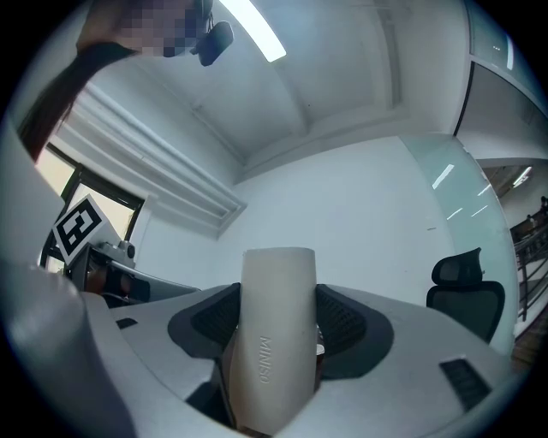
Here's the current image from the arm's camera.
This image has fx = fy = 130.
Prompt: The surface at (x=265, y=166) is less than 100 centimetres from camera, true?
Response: No.

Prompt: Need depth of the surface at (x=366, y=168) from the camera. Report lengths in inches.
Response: 46.6 inches.

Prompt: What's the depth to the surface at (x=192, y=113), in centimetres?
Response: 171.3 centimetres.

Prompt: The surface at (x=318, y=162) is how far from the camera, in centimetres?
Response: 156.2 centimetres.

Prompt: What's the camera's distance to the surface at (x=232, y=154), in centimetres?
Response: 252.9 centimetres.

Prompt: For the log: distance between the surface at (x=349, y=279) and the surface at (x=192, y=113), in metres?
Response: 3.311 metres.

